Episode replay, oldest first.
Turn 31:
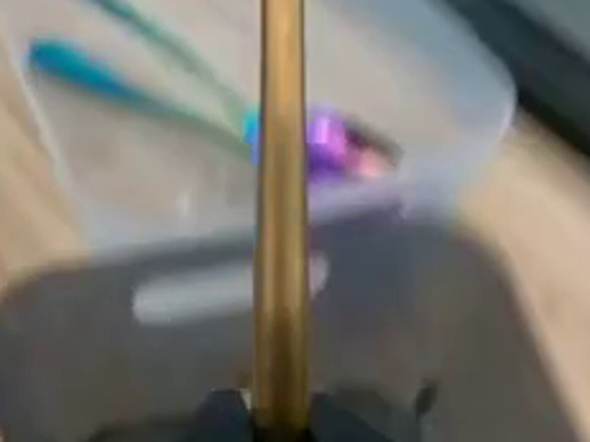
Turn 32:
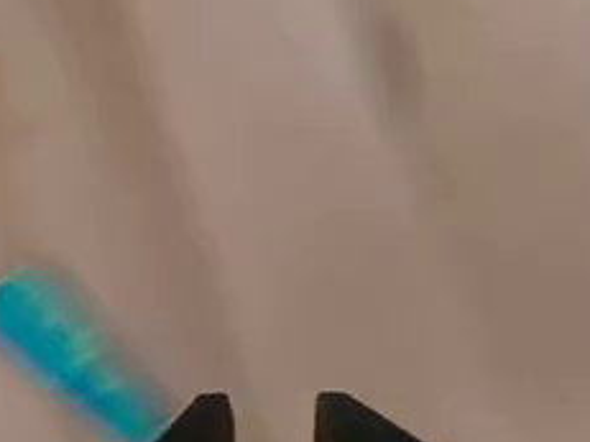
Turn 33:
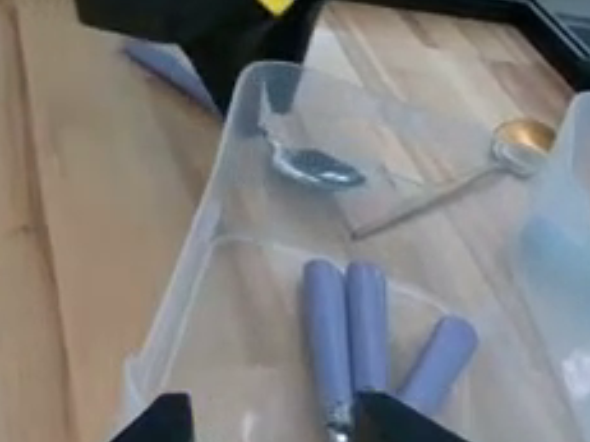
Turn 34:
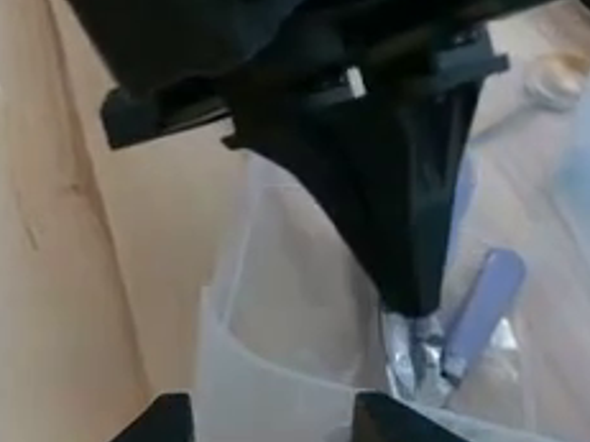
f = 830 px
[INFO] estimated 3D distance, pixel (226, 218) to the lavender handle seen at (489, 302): 11.3cm
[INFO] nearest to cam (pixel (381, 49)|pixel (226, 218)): pixel (381, 49)
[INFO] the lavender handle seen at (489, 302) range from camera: 34.4cm
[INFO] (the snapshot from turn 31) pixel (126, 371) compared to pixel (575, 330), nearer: pixel (126, 371)
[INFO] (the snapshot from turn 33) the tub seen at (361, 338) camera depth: 32.8cm
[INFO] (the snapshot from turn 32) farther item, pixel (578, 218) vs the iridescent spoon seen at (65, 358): the iridescent spoon seen at (65, 358)
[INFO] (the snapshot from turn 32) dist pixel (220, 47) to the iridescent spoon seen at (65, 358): 7.3cm
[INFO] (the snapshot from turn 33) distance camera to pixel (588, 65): 60.2cm
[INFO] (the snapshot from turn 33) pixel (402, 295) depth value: 37.7cm
